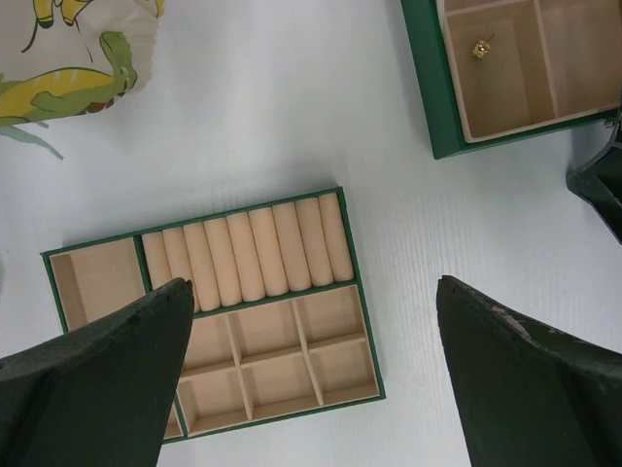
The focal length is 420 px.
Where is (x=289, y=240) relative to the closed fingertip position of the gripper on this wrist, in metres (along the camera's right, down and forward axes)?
(-0.016, -0.014, 0.145)

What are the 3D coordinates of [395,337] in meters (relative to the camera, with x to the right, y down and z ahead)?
(0.064, 0.079, 0.317)

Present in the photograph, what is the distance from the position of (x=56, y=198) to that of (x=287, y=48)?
20.3 cm

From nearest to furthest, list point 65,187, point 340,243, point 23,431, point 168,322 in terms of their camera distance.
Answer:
1. point 23,431
2. point 168,322
3. point 340,243
4. point 65,187

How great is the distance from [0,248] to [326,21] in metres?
0.295

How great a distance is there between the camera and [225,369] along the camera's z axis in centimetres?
30.2

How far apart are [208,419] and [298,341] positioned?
89mm

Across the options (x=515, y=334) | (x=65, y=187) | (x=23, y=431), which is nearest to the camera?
(x=23, y=431)

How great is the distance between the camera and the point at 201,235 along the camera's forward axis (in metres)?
0.295

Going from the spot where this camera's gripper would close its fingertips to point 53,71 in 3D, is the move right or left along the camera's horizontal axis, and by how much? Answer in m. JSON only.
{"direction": "left", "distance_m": 0.094}

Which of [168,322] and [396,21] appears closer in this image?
[168,322]

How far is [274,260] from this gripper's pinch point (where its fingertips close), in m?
0.148

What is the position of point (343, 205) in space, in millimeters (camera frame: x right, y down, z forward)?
(23, -19, 291)

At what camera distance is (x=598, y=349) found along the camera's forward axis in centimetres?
8.3

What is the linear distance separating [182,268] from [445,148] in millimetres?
198

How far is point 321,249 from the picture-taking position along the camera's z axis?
11.58 inches

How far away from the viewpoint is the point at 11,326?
1.054 ft

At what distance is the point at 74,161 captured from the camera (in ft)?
1.021

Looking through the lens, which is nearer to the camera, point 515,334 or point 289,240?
point 515,334

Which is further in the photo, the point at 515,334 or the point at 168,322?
the point at 168,322

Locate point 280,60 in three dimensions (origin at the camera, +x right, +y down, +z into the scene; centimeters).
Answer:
(-2.2, -12.5, 30.4)

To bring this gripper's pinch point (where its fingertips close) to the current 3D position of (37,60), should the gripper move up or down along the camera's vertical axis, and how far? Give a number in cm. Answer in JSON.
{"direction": "up", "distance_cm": 7.8}

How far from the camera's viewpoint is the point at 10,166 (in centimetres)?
31.2

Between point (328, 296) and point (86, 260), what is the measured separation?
181 millimetres

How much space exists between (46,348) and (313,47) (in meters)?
0.273

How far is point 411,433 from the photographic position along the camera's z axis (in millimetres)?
323

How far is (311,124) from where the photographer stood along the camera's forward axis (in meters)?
0.307
